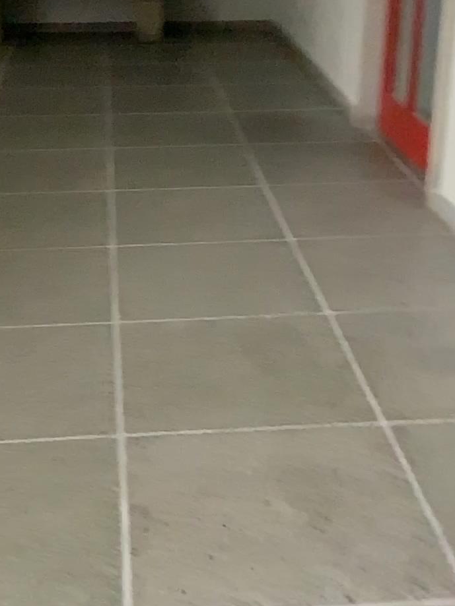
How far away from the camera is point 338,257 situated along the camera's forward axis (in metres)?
3.82

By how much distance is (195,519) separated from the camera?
2.40m

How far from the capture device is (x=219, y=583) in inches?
86.8

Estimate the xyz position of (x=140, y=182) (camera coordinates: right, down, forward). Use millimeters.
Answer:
(-384, -531, 4601)

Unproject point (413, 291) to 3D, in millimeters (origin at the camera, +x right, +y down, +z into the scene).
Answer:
(622, -40, 3561)

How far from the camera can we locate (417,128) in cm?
448

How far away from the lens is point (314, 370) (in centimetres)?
304

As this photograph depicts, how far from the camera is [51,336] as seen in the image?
10.6 feet

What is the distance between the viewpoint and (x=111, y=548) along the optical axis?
7.55 ft

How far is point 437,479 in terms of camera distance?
256 centimetres

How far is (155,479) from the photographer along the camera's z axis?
2.54m

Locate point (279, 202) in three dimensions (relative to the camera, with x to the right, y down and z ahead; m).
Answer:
(0.22, -0.42, 4.37)
